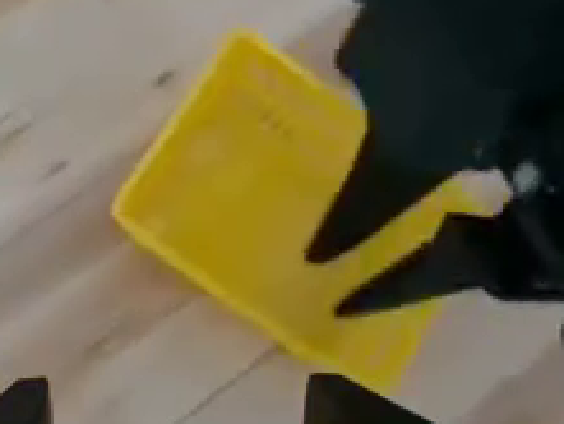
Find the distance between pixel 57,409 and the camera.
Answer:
386mm
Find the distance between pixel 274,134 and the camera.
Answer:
451mm
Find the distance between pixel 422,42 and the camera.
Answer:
275mm
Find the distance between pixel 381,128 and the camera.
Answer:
287mm
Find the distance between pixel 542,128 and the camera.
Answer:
258mm
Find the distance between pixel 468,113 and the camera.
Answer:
260mm
